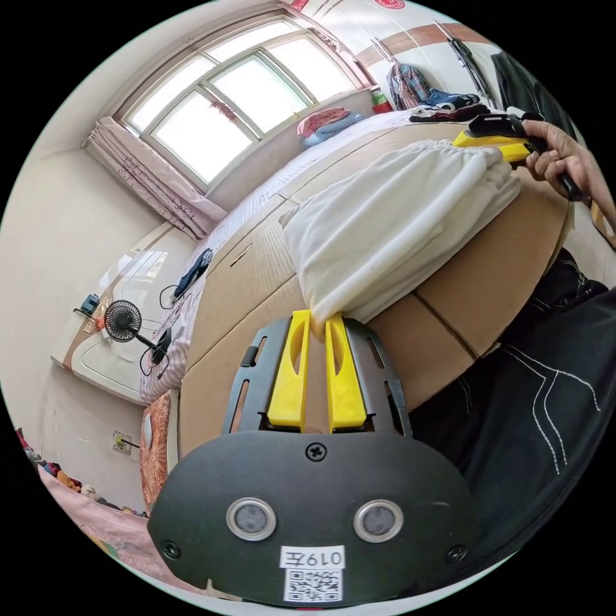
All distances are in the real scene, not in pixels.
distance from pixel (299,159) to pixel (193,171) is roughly 2.37 metres
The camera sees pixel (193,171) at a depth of 2.44 metres.
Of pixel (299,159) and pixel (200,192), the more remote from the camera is pixel (200,192).
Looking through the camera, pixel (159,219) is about 2.31 metres away.
